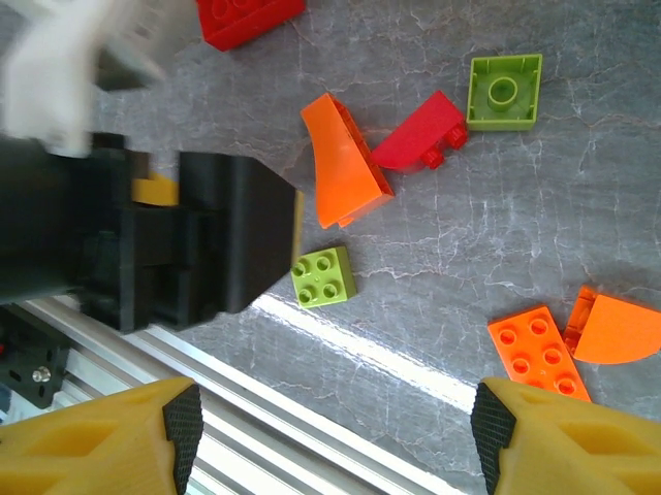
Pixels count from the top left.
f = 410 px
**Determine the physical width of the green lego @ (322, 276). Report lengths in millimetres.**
Around 35 mm

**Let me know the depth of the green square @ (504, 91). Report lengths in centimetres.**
Around 19.7 cm

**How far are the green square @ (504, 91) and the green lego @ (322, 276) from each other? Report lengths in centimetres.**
Around 13.6 cm

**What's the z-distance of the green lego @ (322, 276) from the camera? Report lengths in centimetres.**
Around 23.6 cm

